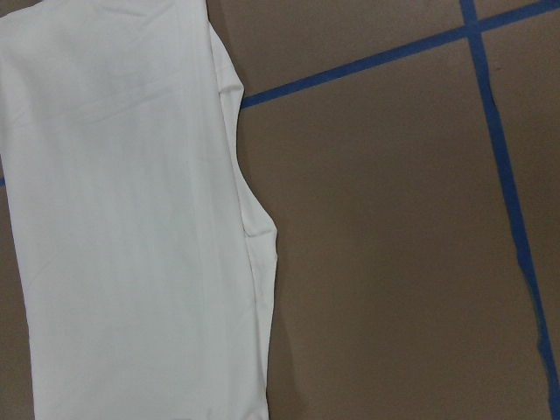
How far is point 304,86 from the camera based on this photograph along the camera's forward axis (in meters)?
0.374

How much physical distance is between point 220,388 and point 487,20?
403 millimetres

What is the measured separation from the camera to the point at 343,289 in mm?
358

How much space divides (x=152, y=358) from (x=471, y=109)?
1.261ft

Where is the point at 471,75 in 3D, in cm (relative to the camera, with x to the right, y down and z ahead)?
(15.4, -10.8, 32.8)

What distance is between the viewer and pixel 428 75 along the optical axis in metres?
0.339

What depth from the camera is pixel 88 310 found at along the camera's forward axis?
45.3 cm

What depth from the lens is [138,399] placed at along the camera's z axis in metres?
0.426

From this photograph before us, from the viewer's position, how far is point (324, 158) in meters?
0.366

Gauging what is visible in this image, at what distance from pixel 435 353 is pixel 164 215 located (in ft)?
0.933

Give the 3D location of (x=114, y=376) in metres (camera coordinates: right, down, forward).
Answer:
(-0.181, 0.182, 0.438)

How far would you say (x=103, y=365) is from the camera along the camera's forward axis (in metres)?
0.443

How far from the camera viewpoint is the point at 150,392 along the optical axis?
422mm

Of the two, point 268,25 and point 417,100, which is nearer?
point 417,100

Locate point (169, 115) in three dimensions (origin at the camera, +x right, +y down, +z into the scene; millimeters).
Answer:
(-116, -97, 421)

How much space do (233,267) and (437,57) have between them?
0.260 metres

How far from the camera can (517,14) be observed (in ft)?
1.042

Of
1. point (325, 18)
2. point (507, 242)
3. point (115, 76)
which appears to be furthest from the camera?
point (115, 76)

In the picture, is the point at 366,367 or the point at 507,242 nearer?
the point at 507,242

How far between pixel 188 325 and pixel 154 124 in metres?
0.211

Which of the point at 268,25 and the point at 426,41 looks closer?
the point at 426,41

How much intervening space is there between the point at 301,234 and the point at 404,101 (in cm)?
14.7

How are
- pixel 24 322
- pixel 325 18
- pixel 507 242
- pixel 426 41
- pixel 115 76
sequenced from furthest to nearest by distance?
pixel 24 322 → pixel 115 76 → pixel 325 18 → pixel 426 41 → pixel 507 242
